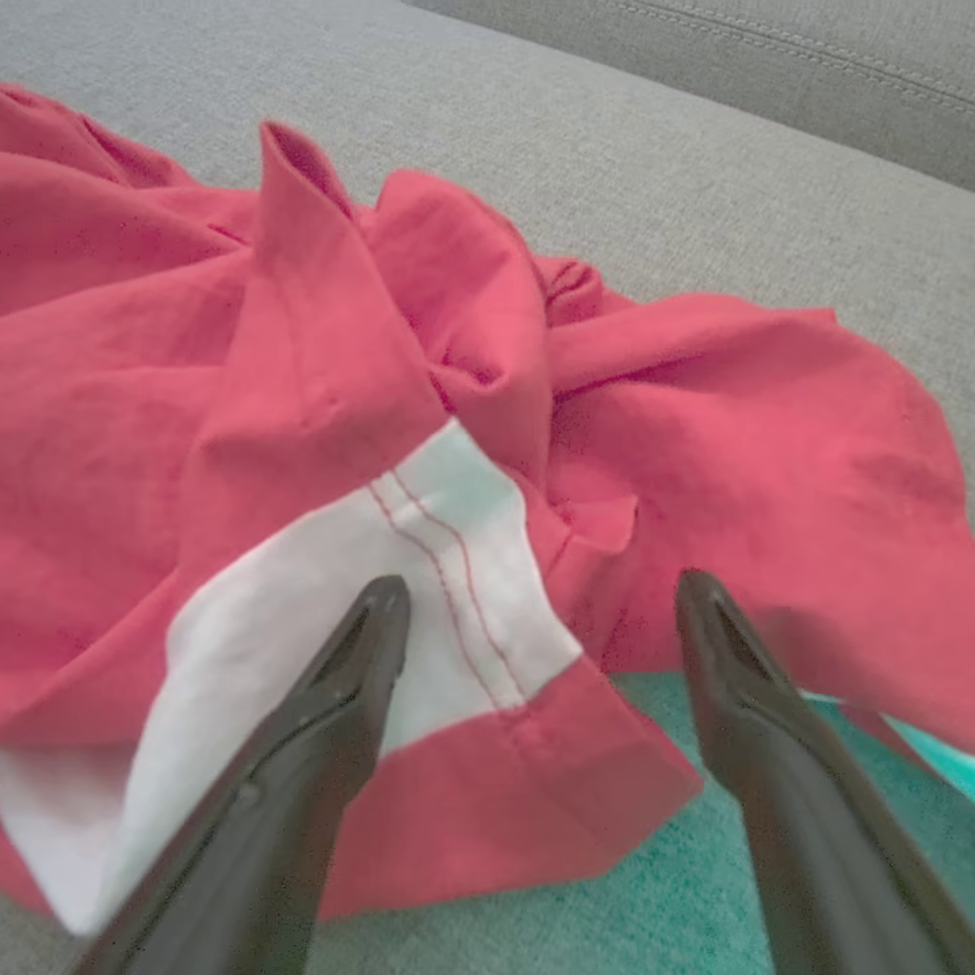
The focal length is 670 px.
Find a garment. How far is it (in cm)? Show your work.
Pixel: (94, 401)
Endpoints: (409, 172), (458, 895)
Size in pixels = sqrt((458 - 409)^2 + (895 - 172)^2) = 725 px
Physical size: about 12.8 cm
Distance from the camera = focal length * physical size / size in pixels = 670 * 12.8 / 725 = 11.8 cm
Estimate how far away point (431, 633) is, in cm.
10.0
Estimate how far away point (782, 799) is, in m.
0.071
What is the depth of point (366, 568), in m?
0.099
